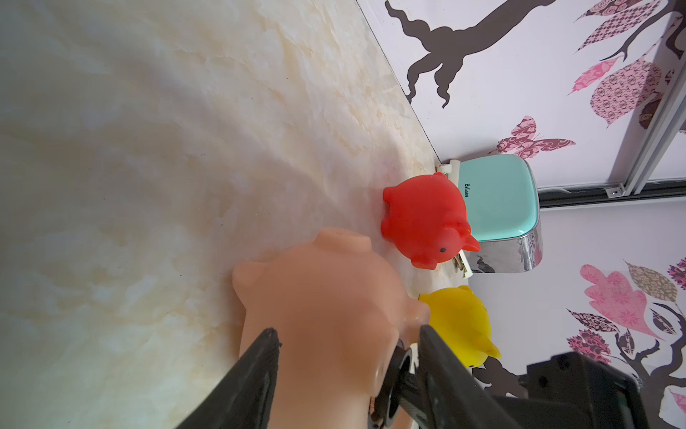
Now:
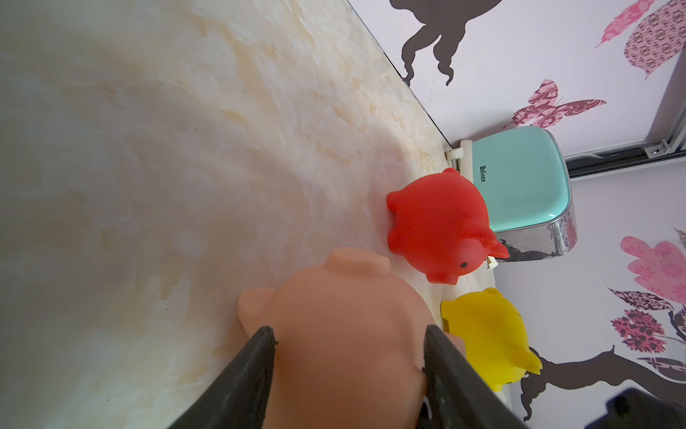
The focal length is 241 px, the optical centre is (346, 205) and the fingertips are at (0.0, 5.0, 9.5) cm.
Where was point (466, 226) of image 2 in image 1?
[446, 217]
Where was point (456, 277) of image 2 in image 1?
[435, 262]
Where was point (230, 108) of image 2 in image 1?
[276, 89]
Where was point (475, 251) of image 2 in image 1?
[452, 239]
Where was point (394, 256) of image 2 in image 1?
[384, 242]
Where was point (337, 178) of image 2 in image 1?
[346, 163]
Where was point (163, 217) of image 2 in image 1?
[225, 157]
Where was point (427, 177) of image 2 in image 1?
[418, 177]
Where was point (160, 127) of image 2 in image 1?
[230, 91]
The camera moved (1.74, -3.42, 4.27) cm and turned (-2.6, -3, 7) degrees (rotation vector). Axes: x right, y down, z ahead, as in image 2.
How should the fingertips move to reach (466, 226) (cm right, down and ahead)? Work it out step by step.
Same point in image 1: (446, 217)
Lens distortion: small
Corrected for the turn = (446, 217) rotated by (2.6, 3, -7) degrees = (461, 193)
Parallax in y = 193 - 226 = -33 px
Pixels from centre = 193 - 205 = -12 px
Depth = (focal length * move down - pixels from centre * move ahead) / parallax = (241 * (-3.42) - (-12) * 4.27) / (-33) = (-824.22 - (-51.24)) / (-33) = -772.98 / (-33) = 23.4 cm
Right of the camera = (x - centre x) * depth / focal length = (466 - 346) * 23.4 / 241 = 11.7 cm
Down from the camera = (y - centre y) * depth / focal length = (226 - 205) * 23.4 / 241 = 2.0 cm
From the fingertips = (right, down, depth) - fingertips = (11.7, 2.0, 23.4) - (0.0, 5.0, 9.5) = (11.7, -3.0, 13.9) cm
If I closed now, would that point be between the fingertips? no
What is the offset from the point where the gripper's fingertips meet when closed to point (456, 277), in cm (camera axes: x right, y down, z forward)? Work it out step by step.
Same point in image 1: (435, 262)
Lens distortion: small
Corrected for the turn = (435, 262) rotated by (2.6, 3, -7) degrees = (455, 240)
Parallax in y = 240 - 277 = -37 px
Pixels from centre = 240 - 205 = 35 px
Depth = (focal length * move down - pixels from centre * move ahead) / parallax = (241 * (-3.42) - 35 * 4.27) / (-37) = (-824.22 - 149.45) / (-37) = -973.67 / (-37) = 26.3 cm
Right of the camera ≈ 12.0 cm
Down from the camera ≈ 7.3 cm
From the fingertips = (right, down, depth) - fingertips = (12.0, 7.3, 26.3) - (0.0, 5.0, 9.5) = (12.0, 2.3, 16.8) cm
If I closed now, would that point be between the fingertips? no
